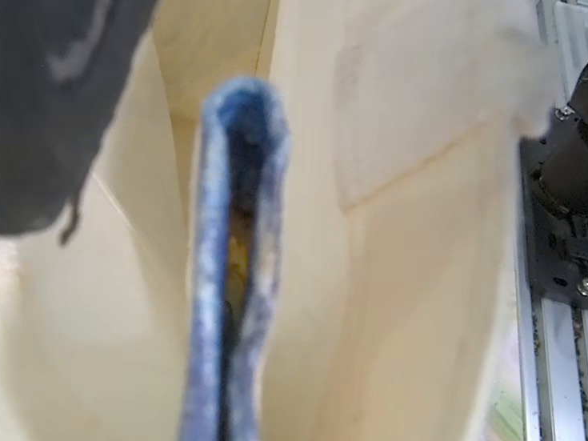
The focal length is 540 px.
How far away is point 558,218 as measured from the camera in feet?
1.530

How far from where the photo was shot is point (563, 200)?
0.459 metres

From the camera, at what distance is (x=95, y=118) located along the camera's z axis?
0.189ft

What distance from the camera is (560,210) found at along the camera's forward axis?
46.3cm

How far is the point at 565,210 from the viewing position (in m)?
0.463

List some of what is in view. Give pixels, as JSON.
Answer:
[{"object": "canvas bag", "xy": [372, 352]}]

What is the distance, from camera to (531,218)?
0.465 m

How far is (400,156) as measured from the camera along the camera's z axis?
8.2 cm

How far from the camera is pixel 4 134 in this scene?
45mm
